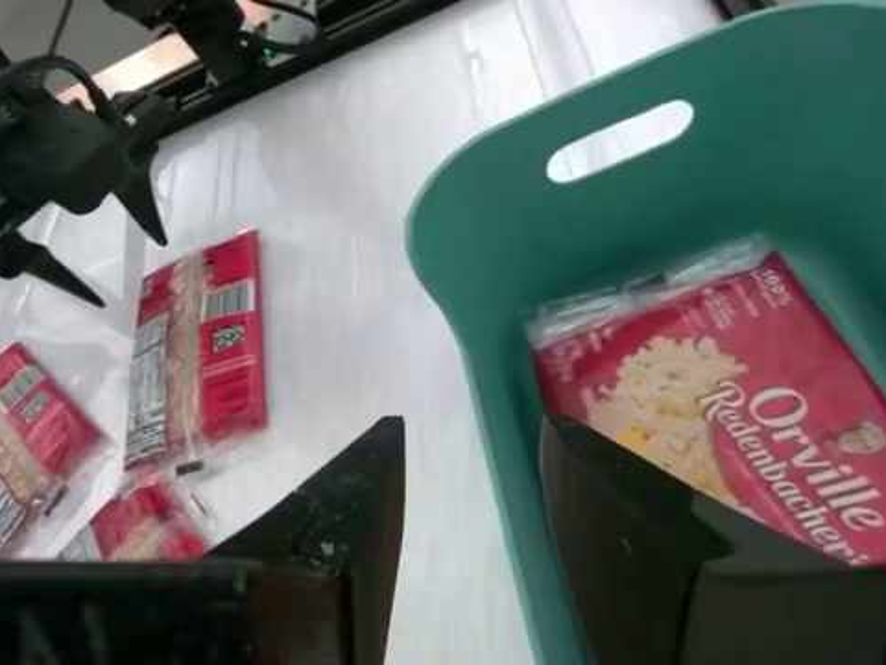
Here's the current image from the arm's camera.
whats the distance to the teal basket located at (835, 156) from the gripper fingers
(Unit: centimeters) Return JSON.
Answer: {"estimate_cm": 21.9}
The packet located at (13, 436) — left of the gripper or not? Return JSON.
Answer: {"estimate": true}
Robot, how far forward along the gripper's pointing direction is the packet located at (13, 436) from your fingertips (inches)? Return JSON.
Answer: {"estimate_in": 11.2}
